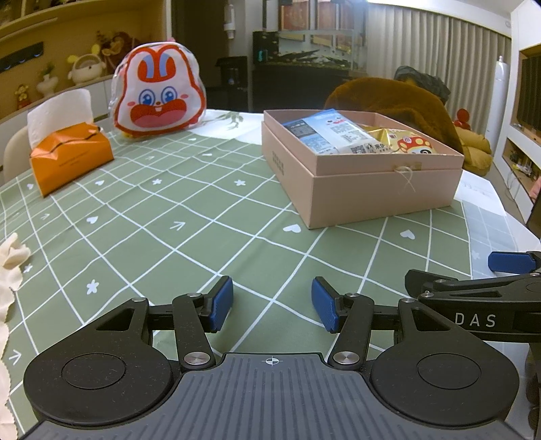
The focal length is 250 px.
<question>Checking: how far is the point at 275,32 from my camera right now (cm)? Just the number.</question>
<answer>186.5</answer>
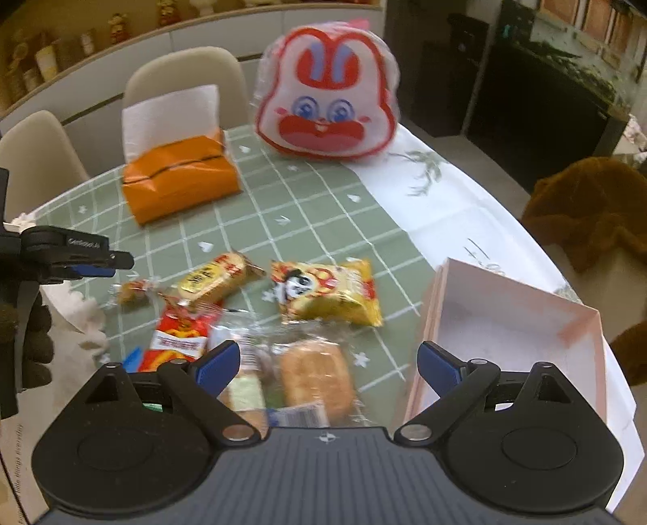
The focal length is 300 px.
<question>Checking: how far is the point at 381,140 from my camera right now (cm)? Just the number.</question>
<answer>40.6</answer>
